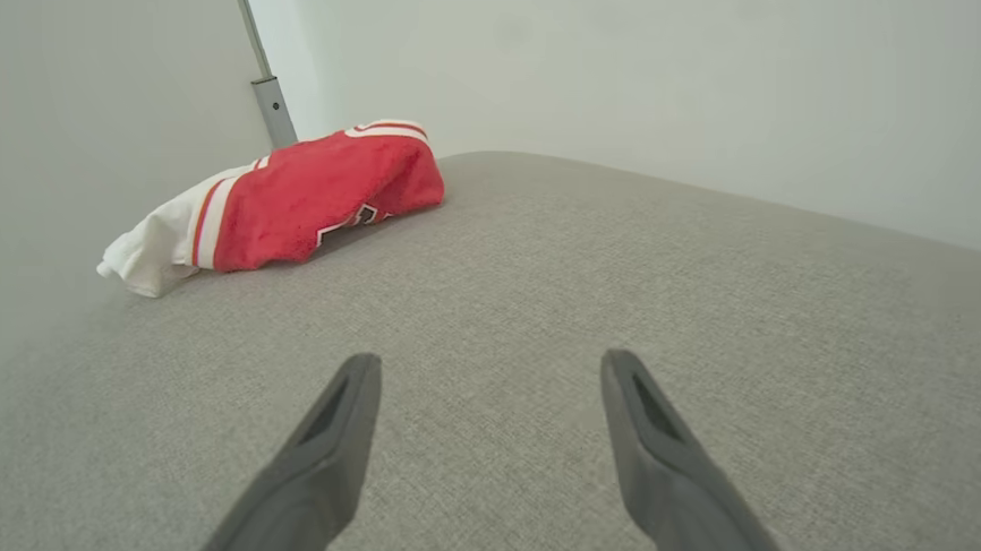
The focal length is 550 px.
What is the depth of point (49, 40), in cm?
71.7
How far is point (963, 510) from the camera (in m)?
0.15
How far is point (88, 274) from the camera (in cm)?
82.5
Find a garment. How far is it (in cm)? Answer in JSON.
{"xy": [356, 177], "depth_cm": 35.9}
